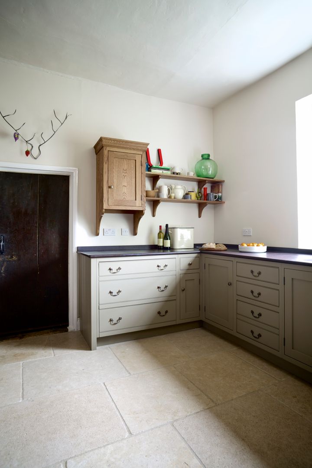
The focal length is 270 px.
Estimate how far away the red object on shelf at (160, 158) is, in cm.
347.1
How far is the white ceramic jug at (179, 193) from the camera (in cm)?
340.2
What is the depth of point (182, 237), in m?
3.303
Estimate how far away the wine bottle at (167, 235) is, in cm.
326.4
